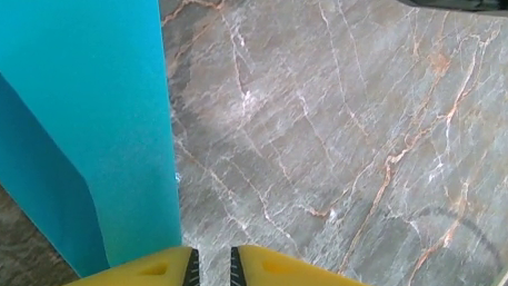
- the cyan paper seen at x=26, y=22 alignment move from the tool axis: left by 0.031m; up by 0.052m
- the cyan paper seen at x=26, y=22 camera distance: 0.071m
